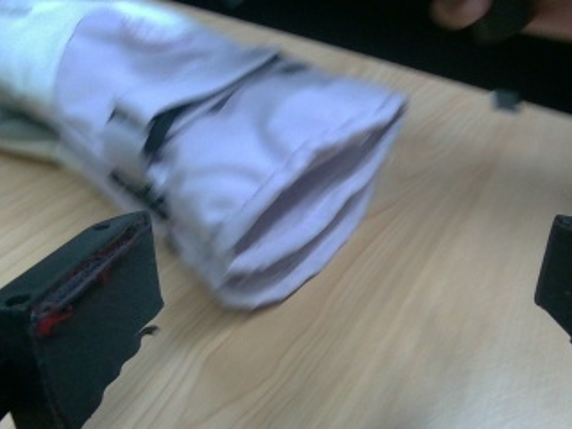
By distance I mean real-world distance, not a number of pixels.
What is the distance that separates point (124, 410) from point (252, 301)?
5.5cm

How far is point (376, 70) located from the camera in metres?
0.384

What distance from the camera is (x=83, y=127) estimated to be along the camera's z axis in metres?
0.176

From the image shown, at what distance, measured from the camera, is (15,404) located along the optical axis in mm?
60

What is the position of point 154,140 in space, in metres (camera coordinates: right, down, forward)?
(-0.048, -0.027, 0.146)

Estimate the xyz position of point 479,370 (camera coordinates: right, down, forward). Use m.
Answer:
(0.073, 0.059, 0.140)

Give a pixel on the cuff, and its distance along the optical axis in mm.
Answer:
[308, 215], 159 mm

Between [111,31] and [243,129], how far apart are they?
0.282 feet

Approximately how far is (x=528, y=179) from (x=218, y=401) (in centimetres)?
23.7

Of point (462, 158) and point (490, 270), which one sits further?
point (462, 158)

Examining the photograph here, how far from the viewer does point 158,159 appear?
0.491 ft

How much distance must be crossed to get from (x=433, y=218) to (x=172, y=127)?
144 mm

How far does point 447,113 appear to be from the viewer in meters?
0.321

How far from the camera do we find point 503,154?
27.4cm

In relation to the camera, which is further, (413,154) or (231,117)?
(413,154)

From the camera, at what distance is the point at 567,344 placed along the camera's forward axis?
15.1 centimetres

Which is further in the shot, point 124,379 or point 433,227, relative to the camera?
point 433,227

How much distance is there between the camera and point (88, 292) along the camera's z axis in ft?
0.219
